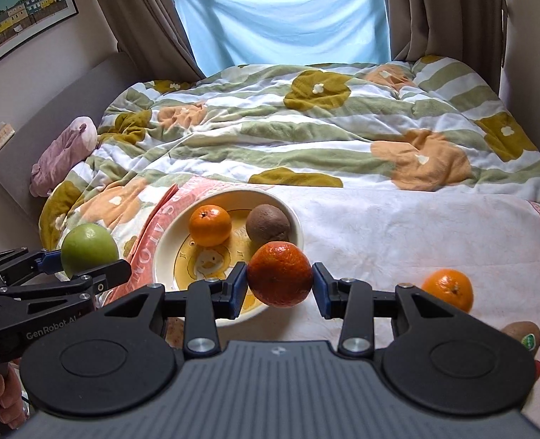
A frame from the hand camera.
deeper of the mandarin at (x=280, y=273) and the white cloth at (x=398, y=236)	The white cloth
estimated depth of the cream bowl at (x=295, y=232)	31 cm
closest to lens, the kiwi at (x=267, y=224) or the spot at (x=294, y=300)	The spot at (x=294, y=300)
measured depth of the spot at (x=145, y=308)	7 cm
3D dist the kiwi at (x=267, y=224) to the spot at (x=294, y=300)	18 cm
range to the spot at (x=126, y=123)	102 cm
